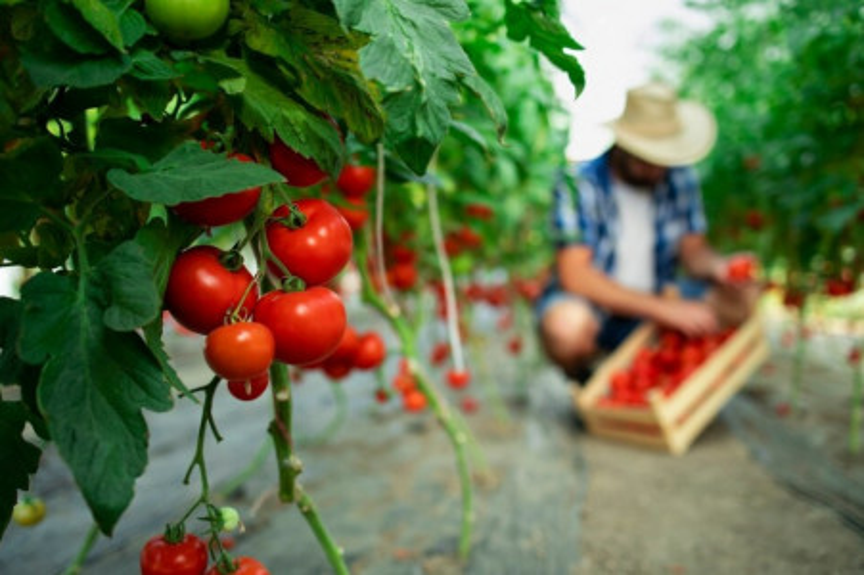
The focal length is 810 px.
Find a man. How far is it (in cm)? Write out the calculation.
Position in the image: (636, 238)
Edges: (583, 376), (671, 89)
Size in the image = sqrt((671 - 583)^2 + (376 - 89)^2) = 300 px
True size: about 91.5 cm
Distance = focal length * true size / size in the image = 810 * 91.5 / 300 = 247.1 cm
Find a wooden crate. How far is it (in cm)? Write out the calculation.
Position in the image: (679, 405)
Edges: (587, 426), (767, 355)
Size in the image = sqrt((767 - 587)^2 + (426 - 355)^2) = 193 px
True size: about 50.1 cm
Distance = focal length * true size / size in the image = 810 * 50.1 / 193 = 210.3 cm
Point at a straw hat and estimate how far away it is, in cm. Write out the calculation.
Position in the image: (663, 127)
Edges: (621, 115), (713, 140)
Size in the image = sqrt((713 - 621)^2 + (140 - 115)^2) = 95 px
True size: about 28.8 cm
Distance = focal length * true size / size in the image = 810 * 28.8 / 95 = 245.6 cm
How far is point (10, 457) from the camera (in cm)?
83.6
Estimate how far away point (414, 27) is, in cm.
82.9
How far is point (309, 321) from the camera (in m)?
0.862
